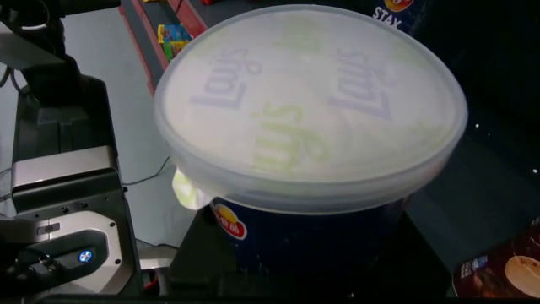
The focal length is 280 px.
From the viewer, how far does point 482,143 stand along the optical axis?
430 mm

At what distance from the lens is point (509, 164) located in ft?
1.33

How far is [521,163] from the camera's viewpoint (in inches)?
15.61

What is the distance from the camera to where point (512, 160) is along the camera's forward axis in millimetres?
404

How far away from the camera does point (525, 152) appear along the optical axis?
39.4 centimetres

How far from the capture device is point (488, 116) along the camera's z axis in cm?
42.2

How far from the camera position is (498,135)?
415 mm
